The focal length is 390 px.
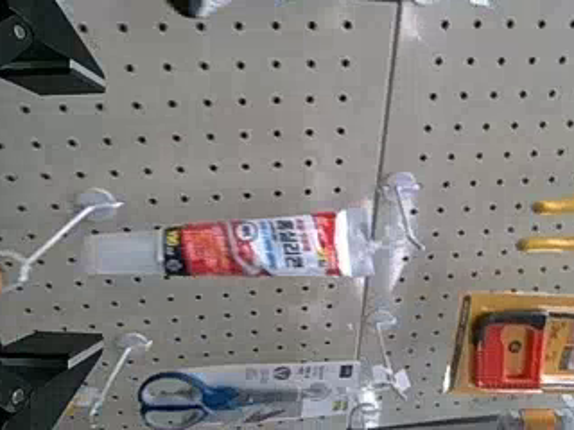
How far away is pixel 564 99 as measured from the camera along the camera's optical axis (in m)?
0.365

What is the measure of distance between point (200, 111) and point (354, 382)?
298mm

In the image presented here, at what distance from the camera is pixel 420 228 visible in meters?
0.410

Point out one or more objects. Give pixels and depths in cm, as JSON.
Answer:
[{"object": "tube", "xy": [250, 248], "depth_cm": 27.9}]

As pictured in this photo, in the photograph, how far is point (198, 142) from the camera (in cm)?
34.1

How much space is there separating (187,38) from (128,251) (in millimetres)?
172

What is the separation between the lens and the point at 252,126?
0.341 meters

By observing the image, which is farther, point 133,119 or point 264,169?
point 264,169

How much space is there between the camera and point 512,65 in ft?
1.133

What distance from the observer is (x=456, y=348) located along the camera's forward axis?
1.312 ft

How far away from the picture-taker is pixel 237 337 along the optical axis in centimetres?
45.3

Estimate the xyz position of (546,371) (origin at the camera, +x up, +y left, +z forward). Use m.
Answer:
(-0.171, -0.281, 0.421)

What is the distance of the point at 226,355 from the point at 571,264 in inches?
16.64

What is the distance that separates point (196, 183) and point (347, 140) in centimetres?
14.4

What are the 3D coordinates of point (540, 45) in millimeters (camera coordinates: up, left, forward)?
(150, -223, 341)

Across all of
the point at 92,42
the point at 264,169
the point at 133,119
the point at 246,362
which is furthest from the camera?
the point at 246,362

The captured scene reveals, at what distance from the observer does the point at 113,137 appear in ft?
1.083

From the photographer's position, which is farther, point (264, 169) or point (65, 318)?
point (65, 318)
